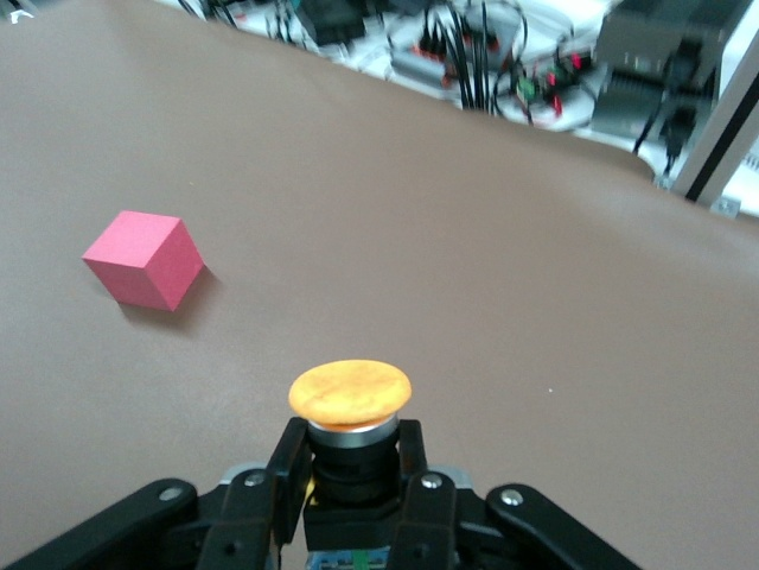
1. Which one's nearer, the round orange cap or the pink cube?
round orange cap
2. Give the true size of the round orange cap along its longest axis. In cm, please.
3.7
